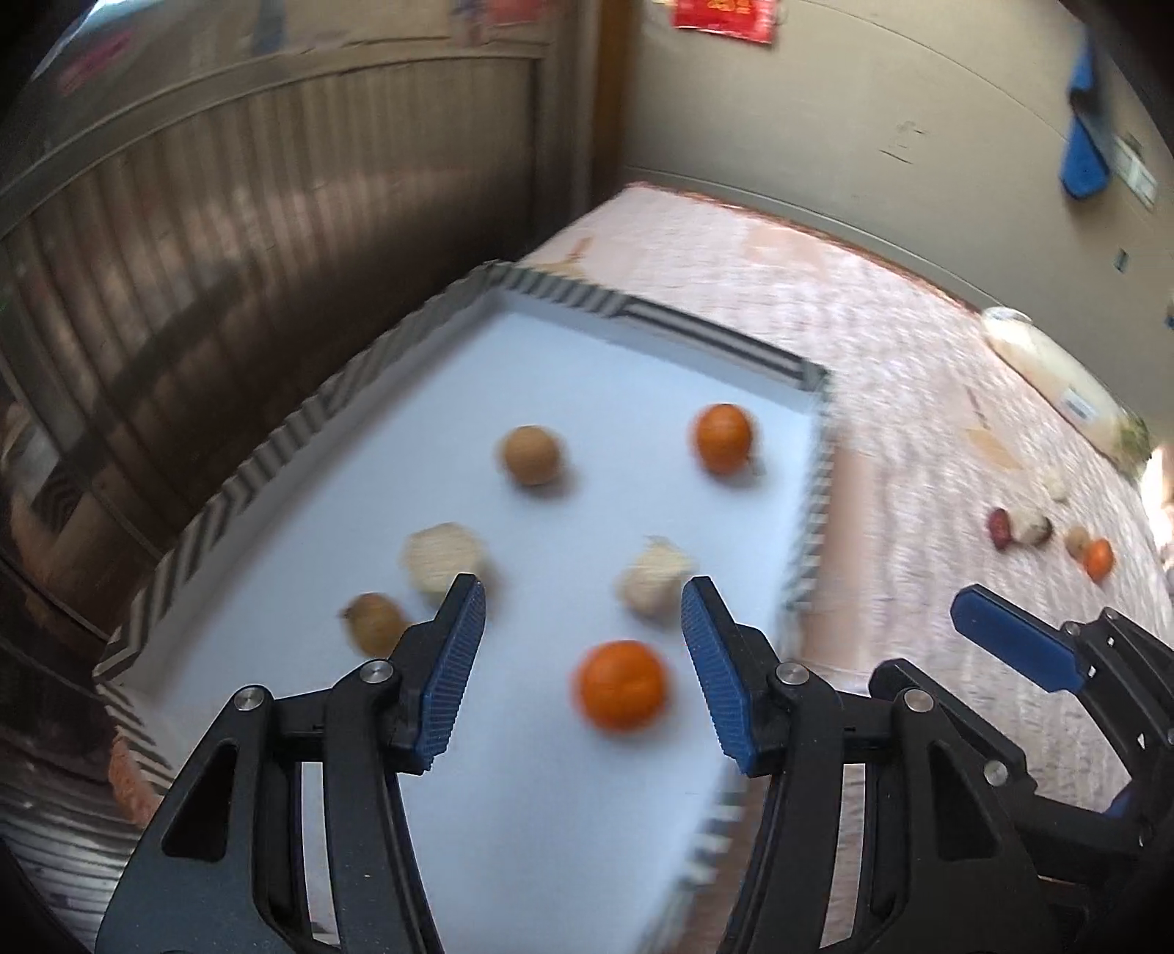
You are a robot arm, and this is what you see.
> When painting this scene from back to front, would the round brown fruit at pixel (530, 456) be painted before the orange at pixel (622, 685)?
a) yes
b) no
a
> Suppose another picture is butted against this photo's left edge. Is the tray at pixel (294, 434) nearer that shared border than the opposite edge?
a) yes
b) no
a
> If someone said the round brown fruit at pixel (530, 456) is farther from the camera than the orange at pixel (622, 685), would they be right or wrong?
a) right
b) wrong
a
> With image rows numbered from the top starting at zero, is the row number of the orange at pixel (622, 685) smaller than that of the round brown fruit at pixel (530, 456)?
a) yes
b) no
b
